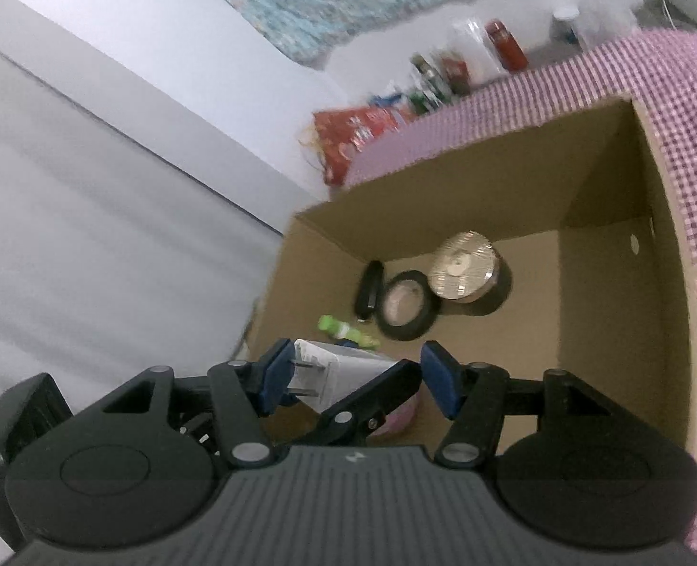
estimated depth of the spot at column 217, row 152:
1045 mm
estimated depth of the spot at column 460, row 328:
312 mm
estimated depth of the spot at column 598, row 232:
245 mm
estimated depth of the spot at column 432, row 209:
310 mm
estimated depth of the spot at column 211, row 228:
1273 mm
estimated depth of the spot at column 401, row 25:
1099 mm
